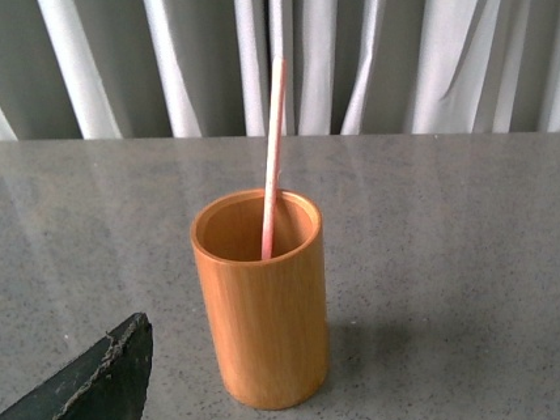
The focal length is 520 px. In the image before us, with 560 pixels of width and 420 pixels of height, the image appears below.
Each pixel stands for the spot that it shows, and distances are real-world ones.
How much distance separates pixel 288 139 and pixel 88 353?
0.64m

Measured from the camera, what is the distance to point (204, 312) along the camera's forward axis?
44.5cm

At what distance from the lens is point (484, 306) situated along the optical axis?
0.42 m

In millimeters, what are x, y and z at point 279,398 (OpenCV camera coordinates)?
(0, 128, 354)

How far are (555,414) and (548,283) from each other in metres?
0.14

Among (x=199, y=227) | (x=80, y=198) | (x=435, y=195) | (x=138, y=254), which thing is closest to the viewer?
(x=199, y=227)

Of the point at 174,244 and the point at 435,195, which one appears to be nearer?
the point at 174,244

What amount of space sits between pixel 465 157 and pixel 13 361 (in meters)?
0.52

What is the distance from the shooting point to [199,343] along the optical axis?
0.42 metres

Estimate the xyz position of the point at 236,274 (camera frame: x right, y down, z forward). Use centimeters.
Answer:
(-2.4, 3.6, 29.4)

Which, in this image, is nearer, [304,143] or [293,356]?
[293,356]

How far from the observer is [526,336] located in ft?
1.29

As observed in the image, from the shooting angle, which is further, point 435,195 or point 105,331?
point 435,195

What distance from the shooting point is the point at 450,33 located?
60.8cm

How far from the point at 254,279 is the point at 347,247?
224 mm

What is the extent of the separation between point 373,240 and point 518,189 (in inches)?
7.67

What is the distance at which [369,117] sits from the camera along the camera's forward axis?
0.70m

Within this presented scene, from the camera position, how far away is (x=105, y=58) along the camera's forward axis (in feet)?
2.26

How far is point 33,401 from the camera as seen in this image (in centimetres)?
7.6

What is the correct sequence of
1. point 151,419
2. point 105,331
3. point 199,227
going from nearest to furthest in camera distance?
point 199,227 → point 151,419 → point 105,331

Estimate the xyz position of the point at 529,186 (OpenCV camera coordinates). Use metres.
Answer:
(0.285, -0.027, 0.573)

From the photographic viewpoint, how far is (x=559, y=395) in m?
0.35

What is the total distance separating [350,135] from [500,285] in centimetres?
32.8
